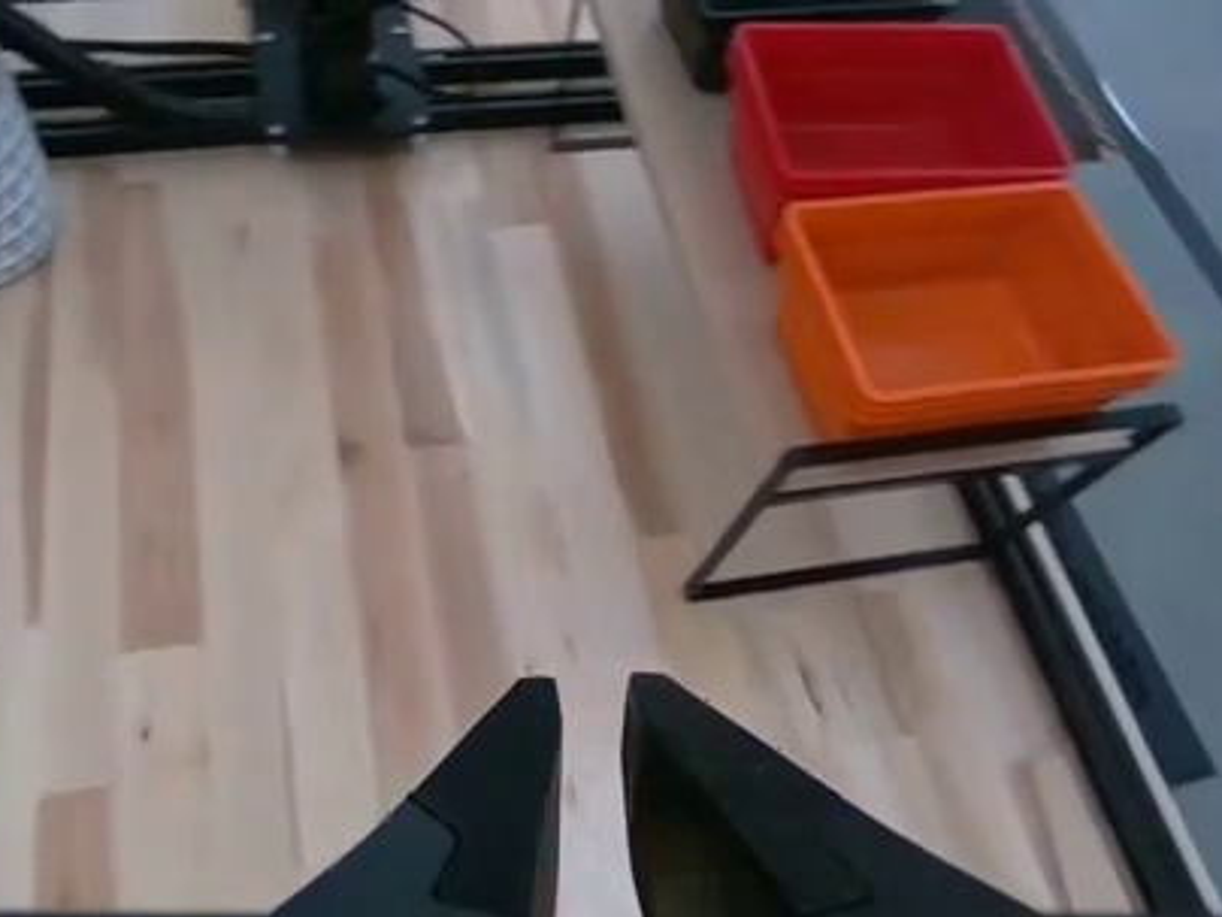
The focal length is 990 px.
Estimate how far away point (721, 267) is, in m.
0.527
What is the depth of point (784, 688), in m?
0.575
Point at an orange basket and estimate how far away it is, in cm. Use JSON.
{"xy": [966, 313], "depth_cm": 50.2}
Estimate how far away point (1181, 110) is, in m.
2.285
